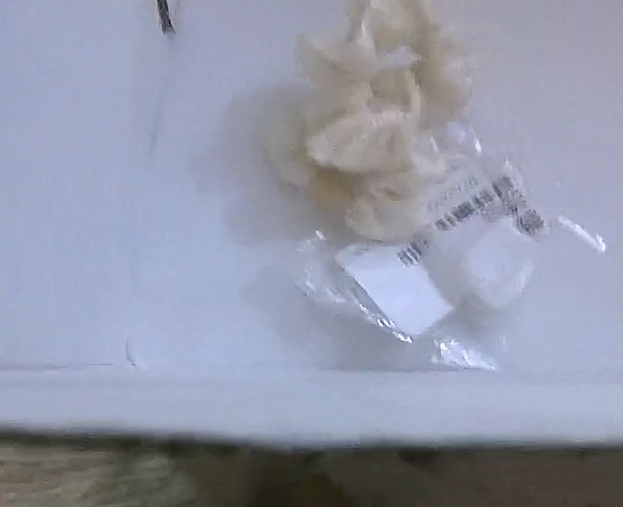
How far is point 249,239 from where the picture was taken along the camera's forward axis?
5.49 inches

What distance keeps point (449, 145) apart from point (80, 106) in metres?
0.111

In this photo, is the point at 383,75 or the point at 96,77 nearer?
the point at 383,75

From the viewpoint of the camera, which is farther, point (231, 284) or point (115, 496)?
point (231, 284)

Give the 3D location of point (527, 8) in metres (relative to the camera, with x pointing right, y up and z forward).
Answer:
(0.077, 0.096, 0.172)

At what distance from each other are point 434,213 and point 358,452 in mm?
65

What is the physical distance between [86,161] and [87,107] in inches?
0.79

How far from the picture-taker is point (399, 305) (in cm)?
12.8

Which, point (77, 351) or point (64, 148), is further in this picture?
point (64, 148)

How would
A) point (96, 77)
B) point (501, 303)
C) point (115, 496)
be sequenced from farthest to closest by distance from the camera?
point (96, 77) → point (501, 303) → point (115, 496)

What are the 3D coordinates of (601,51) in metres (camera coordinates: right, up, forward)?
(0.106, 0.084, 0.171)

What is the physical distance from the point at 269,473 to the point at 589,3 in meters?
0.208

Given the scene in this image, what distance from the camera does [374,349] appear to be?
131mm

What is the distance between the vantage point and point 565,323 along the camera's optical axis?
13.9 cm

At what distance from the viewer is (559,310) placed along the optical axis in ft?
0.458

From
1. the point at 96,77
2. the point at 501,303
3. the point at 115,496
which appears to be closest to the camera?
the point at 115,496

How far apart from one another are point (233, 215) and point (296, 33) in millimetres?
66

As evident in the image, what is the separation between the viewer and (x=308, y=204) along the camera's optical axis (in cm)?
14.2

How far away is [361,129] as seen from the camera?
126 mm

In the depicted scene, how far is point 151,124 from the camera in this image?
0.149 meters

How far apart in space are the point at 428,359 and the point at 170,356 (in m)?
0.066

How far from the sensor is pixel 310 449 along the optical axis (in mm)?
118

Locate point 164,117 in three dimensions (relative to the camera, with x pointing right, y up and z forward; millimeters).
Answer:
(-43, 42, 149)
